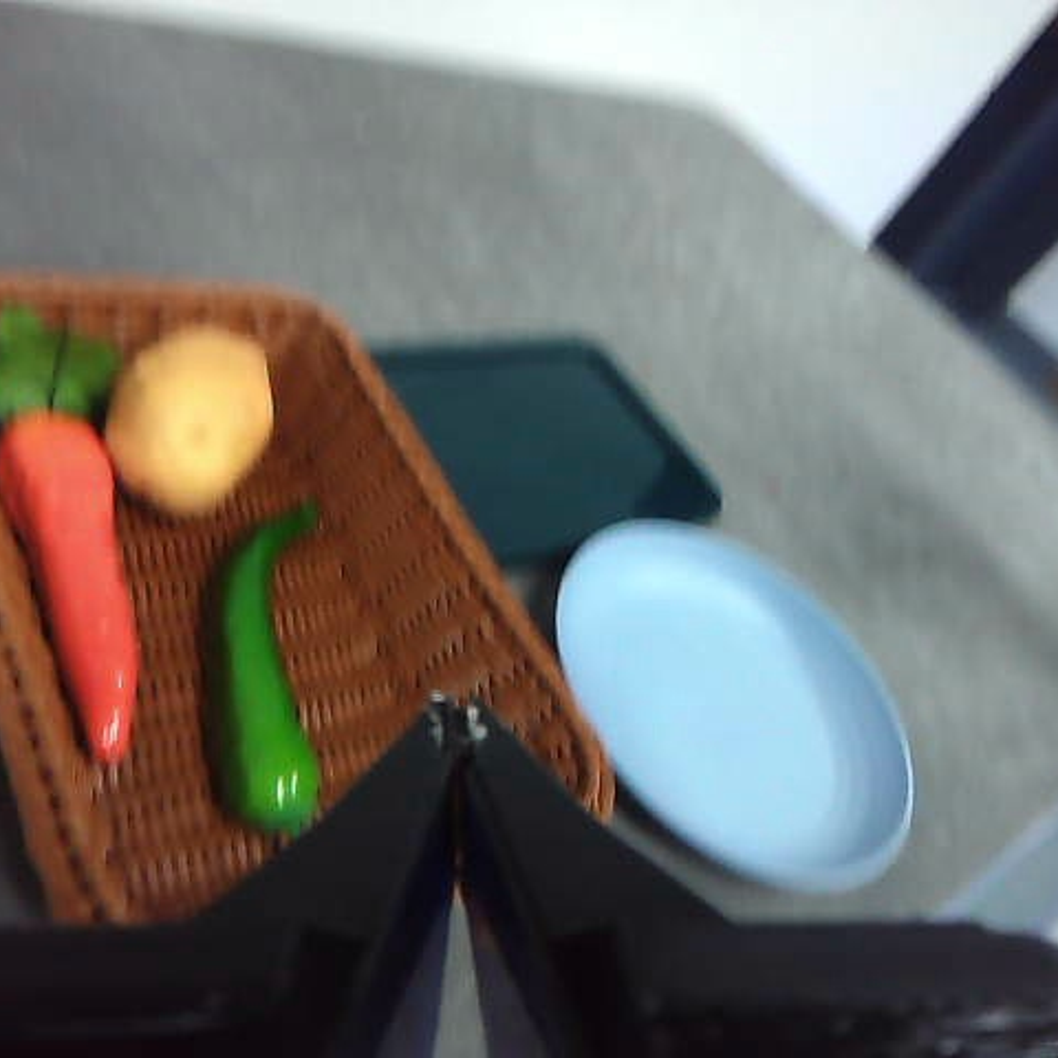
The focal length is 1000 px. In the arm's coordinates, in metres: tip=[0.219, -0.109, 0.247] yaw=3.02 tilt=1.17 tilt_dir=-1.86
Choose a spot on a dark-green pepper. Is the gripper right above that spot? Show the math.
Dark-green pepper: pixel (254, 686)
Where the gripper would land: below the image
Offset right in the image ≈ -0.001 m
Offset up in the image ≈ 0.139 m
Image right, in the arm's axes = (cos(yaw), sin(yaw)) = (cos(3.02), sin(3.02)) = (-0.993, 0.121)
Image up, in the arm's axes = (-sin(yaw), cos(yaw)) = (-0.121, -0.993)
Move = offset right × image right + offset up × image up = -0.001 × (-0.993, 0.121) + 0.139 × (-0.121, -0.993) = (-0.016, -0.138) m
Goal = tip + move = (0.219, -0.109) + (-0.016, -0.138) = (0.203, -0.247) m
Length of the move = √((-0.016)² + (-0.138)²) = 0.139 m
Lined up (within 0.02 m)? 0.139 ≥ 0.02, so no
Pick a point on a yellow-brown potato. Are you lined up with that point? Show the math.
Yellow-brown potato: pixel (192, 417)
Where the gripper would land: below the image
Offset right in the image ≈ -0.045 m
Offset up in the image ≈ 0.233 m
Image right, in the arm's axes = (cos(yaw), sin(yaw)) = (cos(3.02), sin(3.02)) = (-0.993, 0.121)
Image up, in the arm's axes = (-sin(yaw), cos(yaw)) = (-0.121, -0.993)
Move = offset right × image right + offset up × image up = -0.045 × (-0.993, 0.121) + 0.233 × (-0.121, -0.993) = (0.016, -0.237) m
Goal = tip + move = (0.219, -0.109) + (0.016, -0.237) = (0.235, -0.346) m
Length of the move = √(0.016² + (-0.237)²) = 0.238 m
Lined up (within 0.02 m)? 0.238 ≥ 0.02, so no
